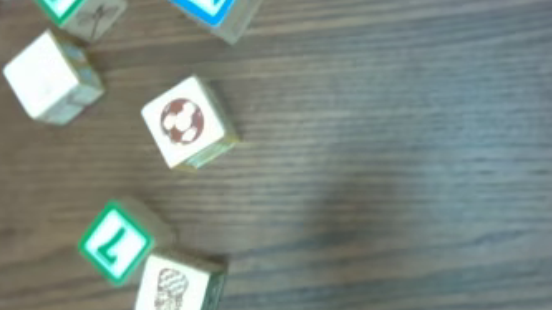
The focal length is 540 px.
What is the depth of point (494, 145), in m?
0.234
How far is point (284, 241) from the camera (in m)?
0.260
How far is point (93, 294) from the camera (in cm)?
28.6
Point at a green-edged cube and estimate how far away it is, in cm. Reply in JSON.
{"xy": [130, 231], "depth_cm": 24.6}
